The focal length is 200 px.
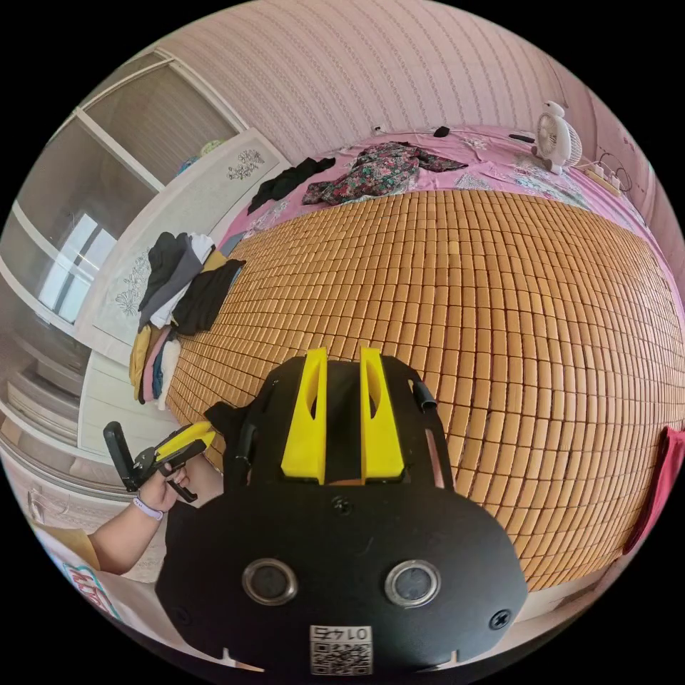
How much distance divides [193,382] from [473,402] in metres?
0.71

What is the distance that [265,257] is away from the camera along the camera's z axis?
618 mm

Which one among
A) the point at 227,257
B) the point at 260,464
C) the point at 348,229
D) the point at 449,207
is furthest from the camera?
the point at 227,257

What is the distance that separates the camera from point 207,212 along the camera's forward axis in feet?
2.85

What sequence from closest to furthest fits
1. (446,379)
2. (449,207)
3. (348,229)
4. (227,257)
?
(446,379) → (449,207) → (348,229) → (227,257)

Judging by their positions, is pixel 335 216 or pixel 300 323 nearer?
pixel 300 323

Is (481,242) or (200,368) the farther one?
(200,368)

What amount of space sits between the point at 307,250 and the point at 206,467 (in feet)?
2.11

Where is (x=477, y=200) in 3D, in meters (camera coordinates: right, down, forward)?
(0.336, -0.371, 0.344)

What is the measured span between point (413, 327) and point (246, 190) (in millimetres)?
1496

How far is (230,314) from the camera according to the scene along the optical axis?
0.56 metres

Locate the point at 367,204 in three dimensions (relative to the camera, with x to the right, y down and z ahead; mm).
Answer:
(78, -444, 515)

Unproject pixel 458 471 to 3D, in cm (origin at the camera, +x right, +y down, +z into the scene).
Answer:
(14.5, 15.0, 19.6)

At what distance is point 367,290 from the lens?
37.2cm

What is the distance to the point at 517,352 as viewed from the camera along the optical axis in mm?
215

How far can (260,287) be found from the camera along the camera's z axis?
0.54 m

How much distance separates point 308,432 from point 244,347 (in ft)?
1.47

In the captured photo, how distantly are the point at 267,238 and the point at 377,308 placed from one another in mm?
619

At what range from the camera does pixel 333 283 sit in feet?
1.37

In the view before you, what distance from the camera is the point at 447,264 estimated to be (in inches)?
12.51

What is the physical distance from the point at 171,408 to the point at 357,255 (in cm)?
78.5

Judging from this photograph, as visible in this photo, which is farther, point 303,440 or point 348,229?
point 348,229

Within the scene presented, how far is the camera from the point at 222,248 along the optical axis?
0.90m
